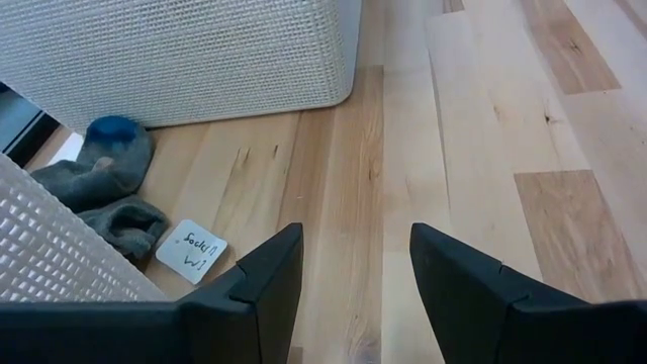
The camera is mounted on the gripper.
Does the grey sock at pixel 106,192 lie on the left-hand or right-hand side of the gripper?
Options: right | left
left
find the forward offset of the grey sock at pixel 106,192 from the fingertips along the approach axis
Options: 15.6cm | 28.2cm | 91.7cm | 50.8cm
15.6cm
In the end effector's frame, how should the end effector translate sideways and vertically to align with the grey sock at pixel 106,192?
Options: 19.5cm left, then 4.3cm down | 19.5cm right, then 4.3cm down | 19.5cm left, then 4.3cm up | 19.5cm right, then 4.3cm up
19.5cm left, then 4.3cm down
